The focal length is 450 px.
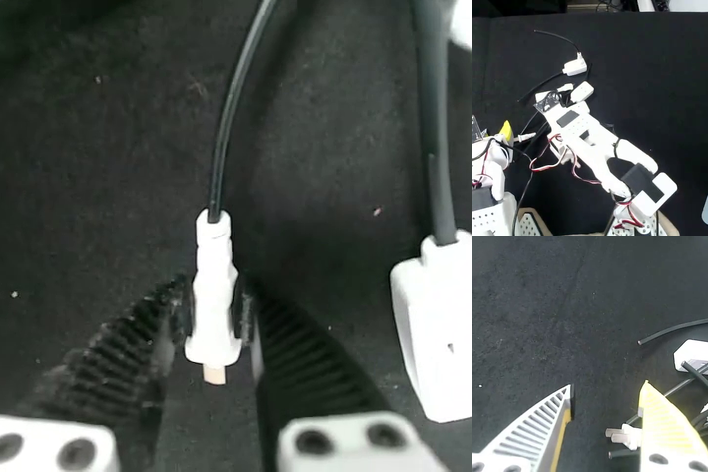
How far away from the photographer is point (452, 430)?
0.161 meters

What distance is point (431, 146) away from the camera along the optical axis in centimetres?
10.1

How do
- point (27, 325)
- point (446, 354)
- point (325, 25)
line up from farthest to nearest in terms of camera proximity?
point (27, 325), point (446, 354), point (325, 25)

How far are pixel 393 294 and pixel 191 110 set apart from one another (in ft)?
0.251

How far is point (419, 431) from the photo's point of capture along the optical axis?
0.162m

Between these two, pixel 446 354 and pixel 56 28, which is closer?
pixel 56 28

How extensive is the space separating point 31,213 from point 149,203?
0.107 feet

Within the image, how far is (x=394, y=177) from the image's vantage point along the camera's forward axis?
4.43 inches

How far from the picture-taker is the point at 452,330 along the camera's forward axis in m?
0.113

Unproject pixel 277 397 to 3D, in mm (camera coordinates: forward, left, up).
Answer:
(87, -8, -31)

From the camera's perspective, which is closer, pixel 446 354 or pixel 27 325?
pixel 446 354

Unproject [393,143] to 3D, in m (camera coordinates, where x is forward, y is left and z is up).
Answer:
(0.108, -0.038, 0.022)

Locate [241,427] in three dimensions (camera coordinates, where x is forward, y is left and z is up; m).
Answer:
(0.163, -0.002, -0.069)

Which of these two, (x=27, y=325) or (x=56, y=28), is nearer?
(x=56, y=28)

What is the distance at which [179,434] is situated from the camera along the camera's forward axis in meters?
0.167

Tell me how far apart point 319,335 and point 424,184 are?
0.046 m

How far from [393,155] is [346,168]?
0.038 feet

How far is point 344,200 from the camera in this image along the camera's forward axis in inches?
4.57

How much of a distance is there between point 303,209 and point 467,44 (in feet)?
0.167

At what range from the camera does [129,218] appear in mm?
120

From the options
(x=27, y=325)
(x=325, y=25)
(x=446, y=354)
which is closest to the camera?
(x=325, y=25)

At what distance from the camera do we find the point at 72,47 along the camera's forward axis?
98mm
